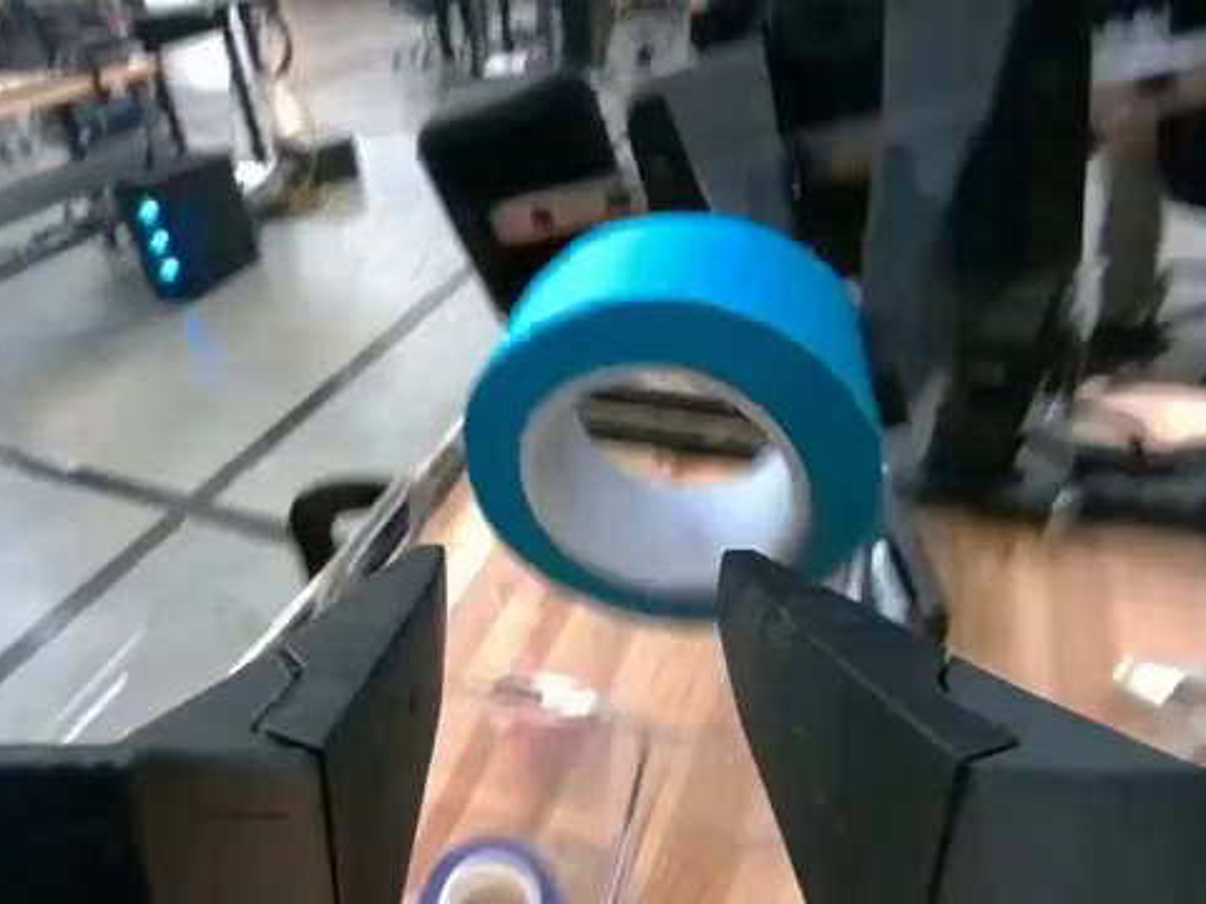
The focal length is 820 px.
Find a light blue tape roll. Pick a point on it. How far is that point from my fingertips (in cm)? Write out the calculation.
Where the fingertips would meet: at (590, 601), depth: about 11.0 cm
Light blue tape roll: at (692, 292), depth: about 10.2 cm
Ahead = object depth - fingertip depth = 10.2 - 11.0 = -0.8 cm
Right of the fingertips: about 1.2 cm
Down from the fingertips: about -4.0 cm
Total distance = sqrt(ahead^2 + right^2 + down^2) = sqrt((-0.8)^2 + 1.2^2 + (-4.0)^2) = 4.3 cm
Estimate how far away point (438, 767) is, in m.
0.44
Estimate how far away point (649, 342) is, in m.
0.10
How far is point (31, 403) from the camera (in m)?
2.87
